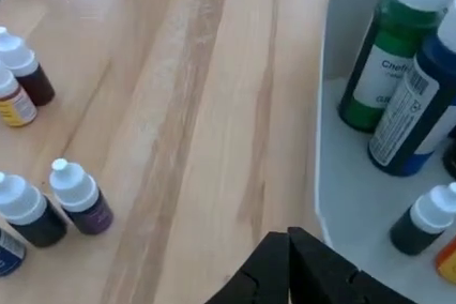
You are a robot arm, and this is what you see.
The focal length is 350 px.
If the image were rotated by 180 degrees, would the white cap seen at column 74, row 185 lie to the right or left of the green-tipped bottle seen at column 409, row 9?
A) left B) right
B
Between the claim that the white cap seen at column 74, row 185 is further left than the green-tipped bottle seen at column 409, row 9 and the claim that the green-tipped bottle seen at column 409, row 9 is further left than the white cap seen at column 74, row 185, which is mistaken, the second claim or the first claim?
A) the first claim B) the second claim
B
